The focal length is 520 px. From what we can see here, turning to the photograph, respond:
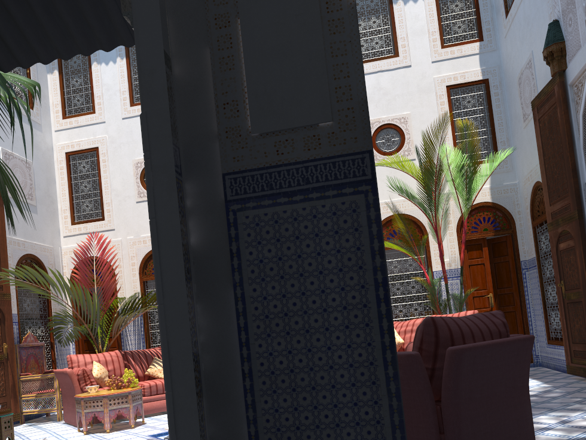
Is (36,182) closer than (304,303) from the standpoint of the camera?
No

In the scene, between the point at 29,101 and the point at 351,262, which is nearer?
the point at 351,262

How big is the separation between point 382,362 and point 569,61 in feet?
12.6

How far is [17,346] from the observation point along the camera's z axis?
18.0 ft

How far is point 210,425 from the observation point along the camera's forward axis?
1.57m

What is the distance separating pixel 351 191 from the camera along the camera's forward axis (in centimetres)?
163

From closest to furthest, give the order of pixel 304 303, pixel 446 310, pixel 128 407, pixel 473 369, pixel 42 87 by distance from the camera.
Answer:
pixel 304 303 → pixel 473 369 → pixel 128 407 → pixel 446 310 → pixel 42 87

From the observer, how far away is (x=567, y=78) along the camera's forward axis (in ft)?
14.5

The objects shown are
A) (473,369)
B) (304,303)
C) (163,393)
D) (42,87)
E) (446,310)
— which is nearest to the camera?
(304,303)

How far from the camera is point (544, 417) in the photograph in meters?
3.02

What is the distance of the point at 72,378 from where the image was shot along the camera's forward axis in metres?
4.58

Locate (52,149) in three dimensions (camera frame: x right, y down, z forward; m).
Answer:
(-3.16, -0.91, 7.10)

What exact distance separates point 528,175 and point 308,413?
193 inches

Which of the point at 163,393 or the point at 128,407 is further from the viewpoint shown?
the point at 163,393

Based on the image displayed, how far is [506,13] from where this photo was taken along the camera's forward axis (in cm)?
606

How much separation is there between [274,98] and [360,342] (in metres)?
0.80

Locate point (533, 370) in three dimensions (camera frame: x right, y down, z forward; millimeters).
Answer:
(2576, 1593, 5444)

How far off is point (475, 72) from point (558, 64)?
6.46 feet

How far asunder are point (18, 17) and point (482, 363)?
2.58 m

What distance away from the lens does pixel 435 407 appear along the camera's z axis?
2029 mm

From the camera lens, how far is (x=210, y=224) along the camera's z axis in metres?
1.69

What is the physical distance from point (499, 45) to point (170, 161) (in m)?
5.95

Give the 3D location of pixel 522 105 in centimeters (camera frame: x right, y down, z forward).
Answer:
(237, -116, 568)
